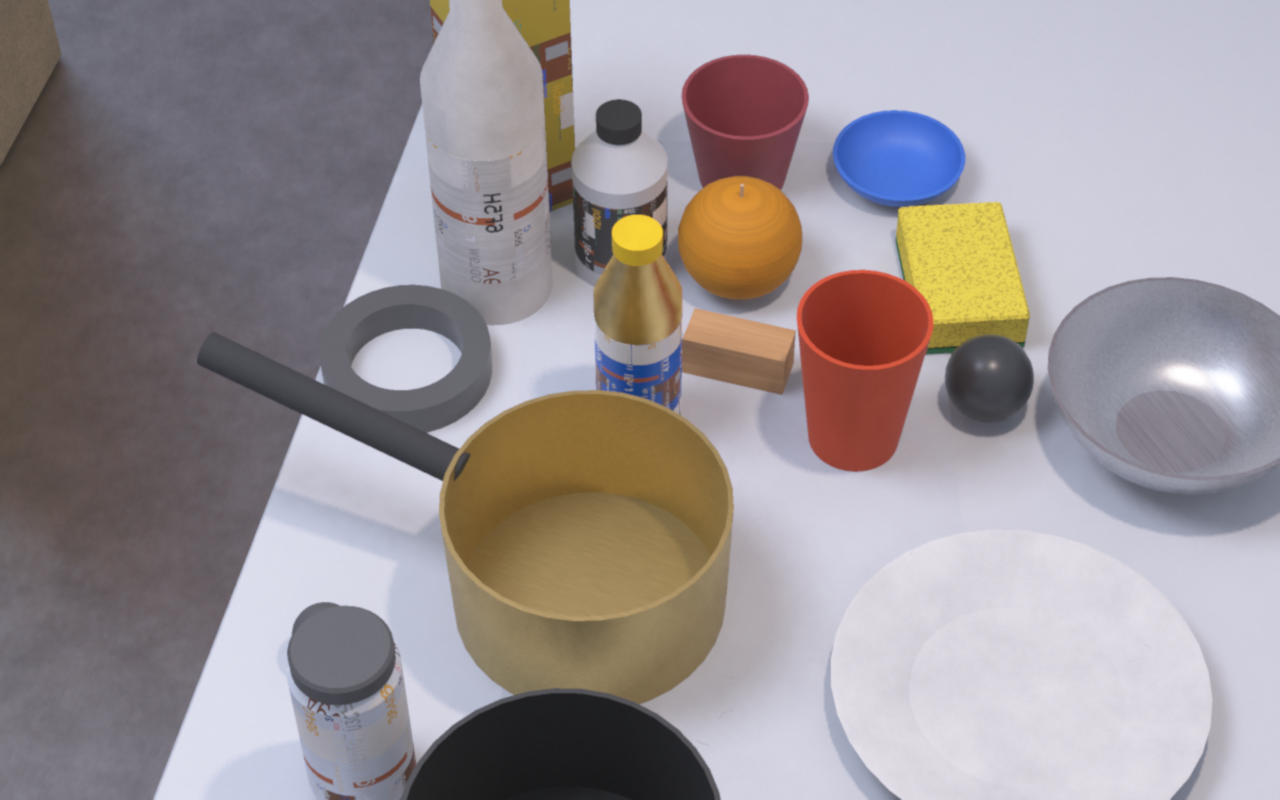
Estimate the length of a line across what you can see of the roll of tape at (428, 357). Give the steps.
True size ≈ 11.6 cm
Opposite edges: (336, 314), (488, 386)
Apparent size = √((488 − 336)² + (386 − 314)²) = 168 px
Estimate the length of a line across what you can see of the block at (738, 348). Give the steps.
True size ≈ 4.3 cm
Opposite edges: (730, 383), (745, 319)
Apparent size = √((745 − 730)² + (383 − 319)²) = 66 px
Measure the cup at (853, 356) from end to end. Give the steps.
True size ≈ 12.5 cm
Opposite edges: (822, 460), (879, 272)
Apparent size = √((879 − 822)² + (460 − 272)²) = 196 px
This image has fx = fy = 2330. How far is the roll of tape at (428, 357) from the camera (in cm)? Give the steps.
Distance = focal length × true size / apparent size = 2330 × 11.6 / 168 = 160.9 cm
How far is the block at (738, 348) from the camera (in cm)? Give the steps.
Distance = focal length × true size / apparent size = 2330 × 4.3 / 66 = 151.8 cm
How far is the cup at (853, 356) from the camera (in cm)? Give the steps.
Distance = focal length × true size / apparent size = 2330 × 12.5 / 196 = 148.6 cm
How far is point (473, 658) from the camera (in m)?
1.379
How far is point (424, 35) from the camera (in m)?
3.026
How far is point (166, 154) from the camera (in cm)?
288.0
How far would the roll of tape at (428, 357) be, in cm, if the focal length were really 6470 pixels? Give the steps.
Distance = focal length × true size / apparent size = 6470 × 11.6 / 168 = 446.7 cm
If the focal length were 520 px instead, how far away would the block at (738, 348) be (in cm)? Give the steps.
Distance = focal length × true size / apparent size = 520 × 4.3 / 66 = 33.9 cm
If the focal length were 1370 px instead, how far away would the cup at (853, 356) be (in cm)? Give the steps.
Distance = focal length × true size / apparent size = 1370 × 12.5 / 196 = 87.4 cm
